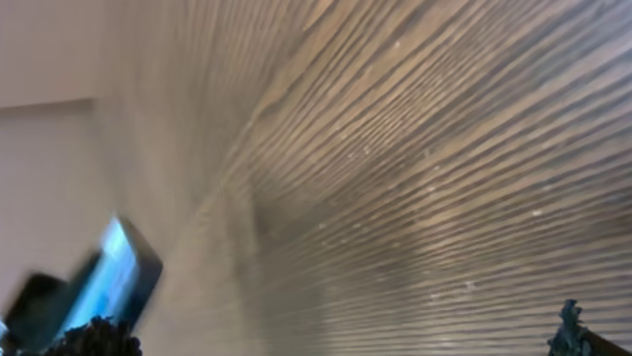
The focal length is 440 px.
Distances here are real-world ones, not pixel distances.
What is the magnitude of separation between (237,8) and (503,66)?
0.601 ft

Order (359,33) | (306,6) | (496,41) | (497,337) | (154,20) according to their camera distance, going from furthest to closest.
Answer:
(154,20), (306,6), (359,33), (497,337), (496,41)

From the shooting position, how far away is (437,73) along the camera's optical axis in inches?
5.92

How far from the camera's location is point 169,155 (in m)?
0.48

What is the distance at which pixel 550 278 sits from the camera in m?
0.13

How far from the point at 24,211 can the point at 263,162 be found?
0.74 metres

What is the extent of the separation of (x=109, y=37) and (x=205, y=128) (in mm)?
330

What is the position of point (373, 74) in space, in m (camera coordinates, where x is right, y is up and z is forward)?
(0.024, 0.042, 0.178)

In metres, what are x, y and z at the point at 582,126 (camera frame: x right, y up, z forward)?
(0.072, 0.014, 0.113)

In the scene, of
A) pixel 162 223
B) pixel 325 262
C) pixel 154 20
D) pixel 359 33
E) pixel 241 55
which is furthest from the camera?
pixel 162 223

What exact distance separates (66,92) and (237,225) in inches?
25.26

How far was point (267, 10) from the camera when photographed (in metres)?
0.24

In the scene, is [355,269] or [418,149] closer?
[418,149]

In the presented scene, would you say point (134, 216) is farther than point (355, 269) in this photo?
Yes

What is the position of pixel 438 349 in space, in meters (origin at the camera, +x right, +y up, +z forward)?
(0.053, -0.074, 0.183)

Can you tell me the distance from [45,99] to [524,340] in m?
0.91

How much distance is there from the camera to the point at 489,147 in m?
0.14

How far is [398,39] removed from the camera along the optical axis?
162 millimetres

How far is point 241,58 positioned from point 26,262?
73.6 cm

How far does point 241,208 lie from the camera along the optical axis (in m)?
0.34

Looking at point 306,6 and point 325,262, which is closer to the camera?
point 306,6

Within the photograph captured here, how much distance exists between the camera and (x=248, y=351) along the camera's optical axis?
410 mm

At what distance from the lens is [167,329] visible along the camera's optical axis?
77.4 centimetres
